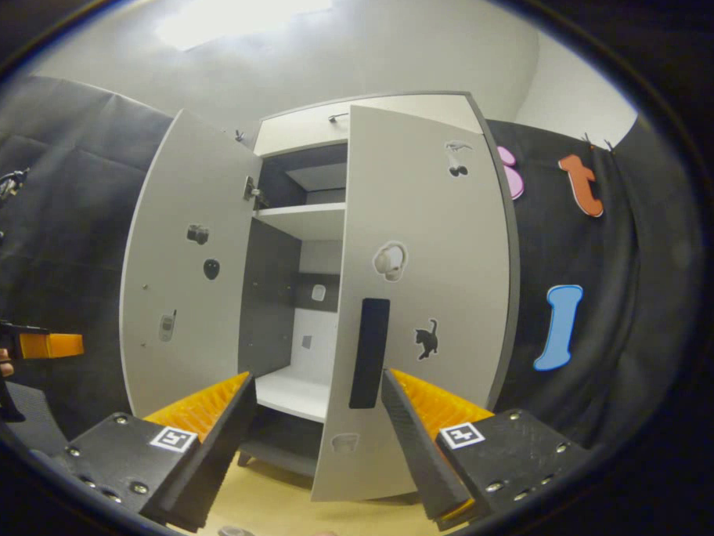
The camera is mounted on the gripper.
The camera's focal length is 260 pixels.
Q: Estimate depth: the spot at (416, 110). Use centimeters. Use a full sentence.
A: The camera sees the spot at (416, 110) at a depth of 42cm.
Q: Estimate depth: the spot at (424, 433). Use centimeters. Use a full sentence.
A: The camera sees the spot at (424, 433) at a depth of 8cm.
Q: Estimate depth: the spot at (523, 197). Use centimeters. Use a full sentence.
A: The camera sees the spot at (523, 197) at a depth of 65cm.
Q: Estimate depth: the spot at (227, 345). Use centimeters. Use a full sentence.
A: The camera sees the spot at (227, 345) at a depth of 40cm.
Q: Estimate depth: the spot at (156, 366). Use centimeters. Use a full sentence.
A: The camera sees the spot at (156, 366) at a depth of 23cm.
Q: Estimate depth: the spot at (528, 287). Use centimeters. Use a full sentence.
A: The camera sees the spot at (528, 287) at a depth of 63cm.
